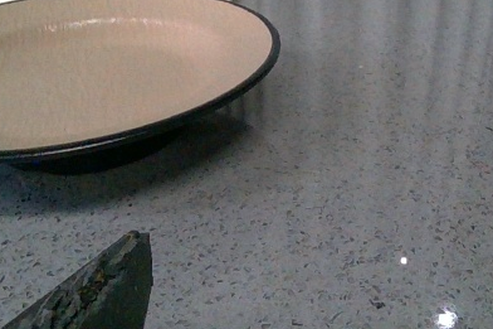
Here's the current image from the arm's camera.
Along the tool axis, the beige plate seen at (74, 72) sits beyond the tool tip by 22.3 cm.
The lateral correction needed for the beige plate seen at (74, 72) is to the left.
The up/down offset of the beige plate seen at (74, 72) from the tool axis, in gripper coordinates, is 5.7 cm down.
